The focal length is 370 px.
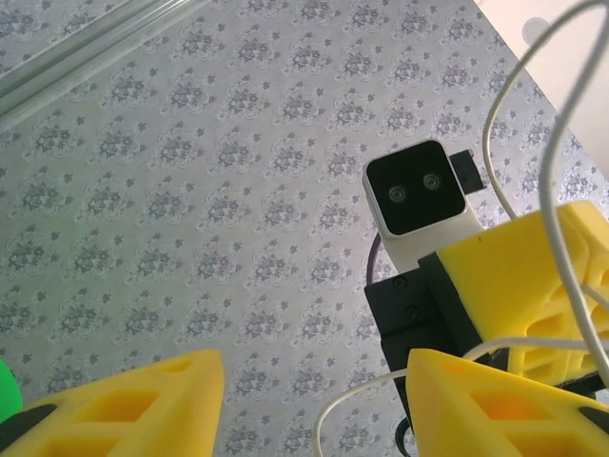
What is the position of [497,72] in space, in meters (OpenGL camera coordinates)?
(0.335, 0.278, -0.658)

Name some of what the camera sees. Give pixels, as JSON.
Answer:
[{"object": "whitish cable", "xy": [354, 392]}]

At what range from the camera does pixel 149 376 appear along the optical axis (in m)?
0.074

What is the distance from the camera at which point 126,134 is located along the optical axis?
0.559 metres

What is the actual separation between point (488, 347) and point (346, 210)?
0.507m

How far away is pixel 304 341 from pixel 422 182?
0.447 meters

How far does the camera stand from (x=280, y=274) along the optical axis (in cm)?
58.2

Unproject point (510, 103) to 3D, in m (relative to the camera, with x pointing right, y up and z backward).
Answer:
(0.359, 0.224, -0.659)

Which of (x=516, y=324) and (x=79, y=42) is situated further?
(x=79, y=42)

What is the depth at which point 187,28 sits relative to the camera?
58.3 centimetres

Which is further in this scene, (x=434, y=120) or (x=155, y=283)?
(x=434, y=120)

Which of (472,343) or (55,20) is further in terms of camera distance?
(55,20)

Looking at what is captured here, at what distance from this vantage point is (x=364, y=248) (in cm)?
60.6

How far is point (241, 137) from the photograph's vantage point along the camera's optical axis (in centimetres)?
58.6

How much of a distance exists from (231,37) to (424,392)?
635 millimetres

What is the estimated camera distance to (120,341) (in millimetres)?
538

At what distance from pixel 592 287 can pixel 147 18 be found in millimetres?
649

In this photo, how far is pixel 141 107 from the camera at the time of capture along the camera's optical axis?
1.854 feet
